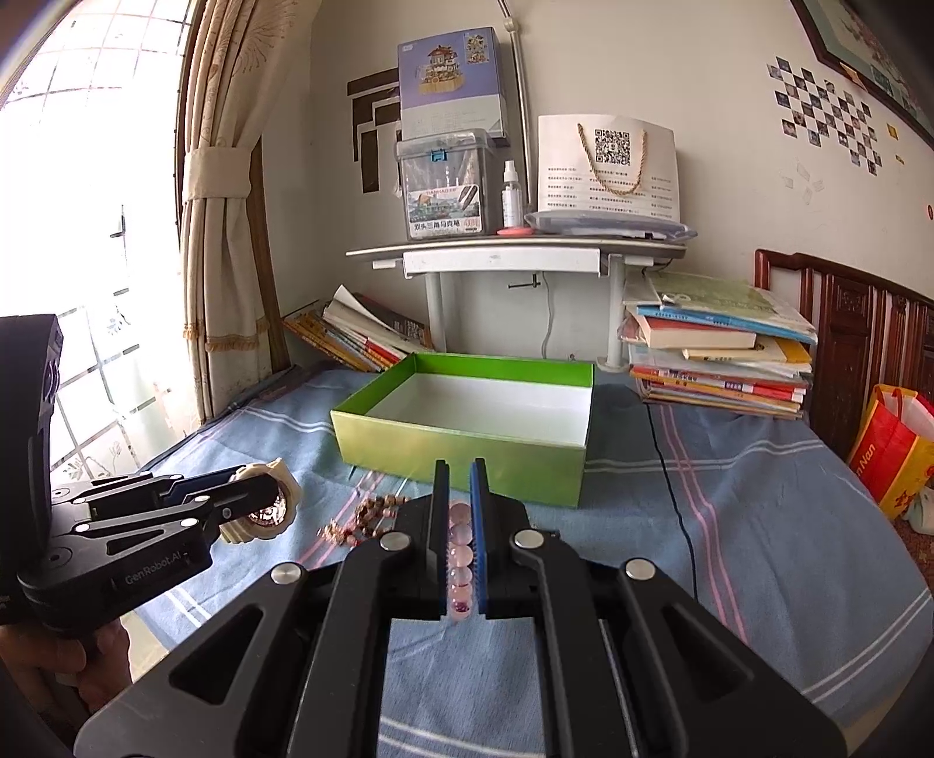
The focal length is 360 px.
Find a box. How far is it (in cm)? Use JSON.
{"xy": [520, 414], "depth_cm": 48.8}
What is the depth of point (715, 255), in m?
0.553
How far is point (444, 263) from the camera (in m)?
0.431
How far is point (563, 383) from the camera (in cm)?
48.8
